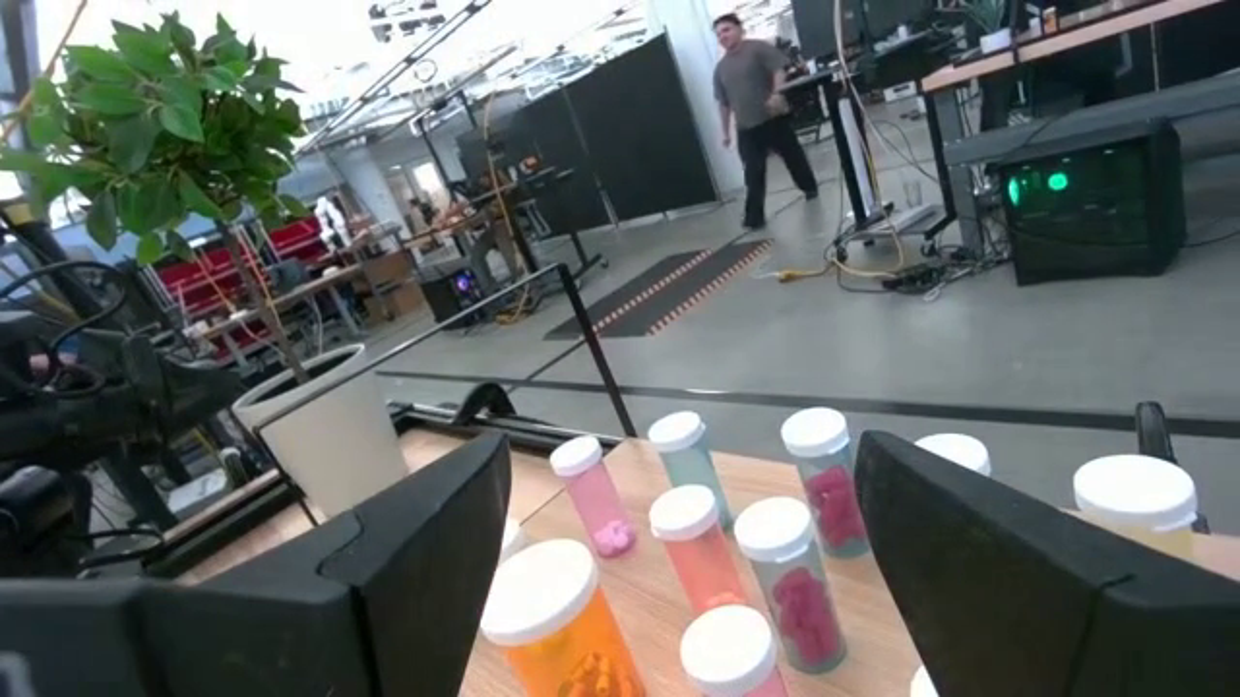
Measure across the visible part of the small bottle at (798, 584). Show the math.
Physical span ≈ 2.1 cm
Edge pixels: (765, 595), (824, 576)
Span in the image = √((824 − 765)² + (595 − 576)²) = 62 px
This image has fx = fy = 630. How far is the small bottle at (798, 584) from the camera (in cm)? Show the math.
Depth = focal length × physical span / span in the image = 630 × 2.1 / 62 = 21.3 cm
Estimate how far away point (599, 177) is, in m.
5.583
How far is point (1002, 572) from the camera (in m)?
0.070
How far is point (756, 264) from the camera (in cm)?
395.8
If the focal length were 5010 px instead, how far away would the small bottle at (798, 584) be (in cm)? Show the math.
Depth = focal length × physical span / span in the image = 5010 × 2.1 / 62 = 169.7 cm
